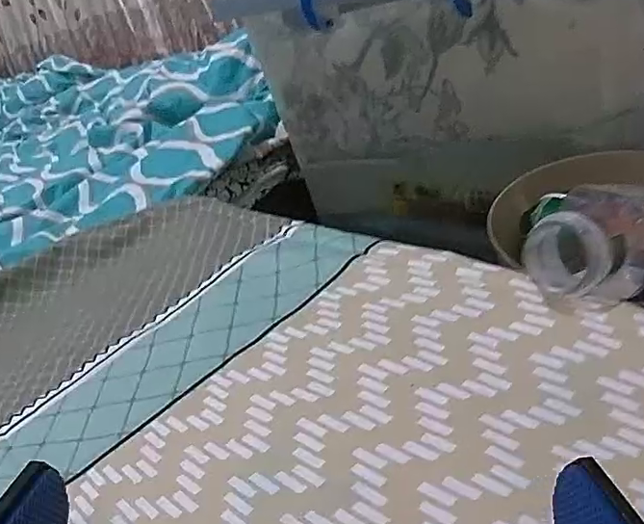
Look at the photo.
What's the camera's distance to pixel (500,67)?

Its depth is about 45.9 centimeters.

What's the camera's distance to pixel (557,377)?

Its depth is about 24.1 centimeters.

What's the camera's distance to pixel (508,300)?

Its depth is about 29.3 centimeters.

